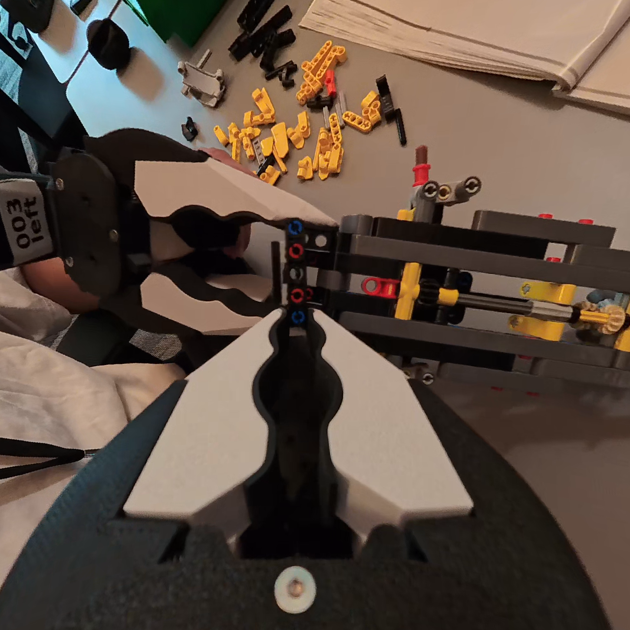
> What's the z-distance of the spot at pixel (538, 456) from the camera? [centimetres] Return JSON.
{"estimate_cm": 19.9}
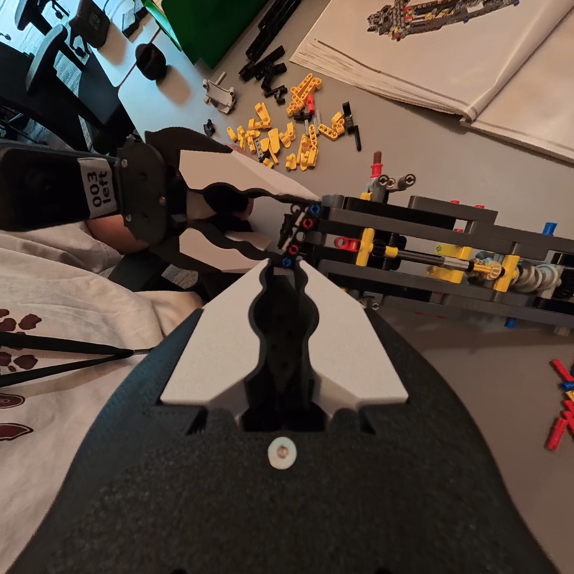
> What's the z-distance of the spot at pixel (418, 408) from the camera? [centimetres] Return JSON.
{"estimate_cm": 6.1}
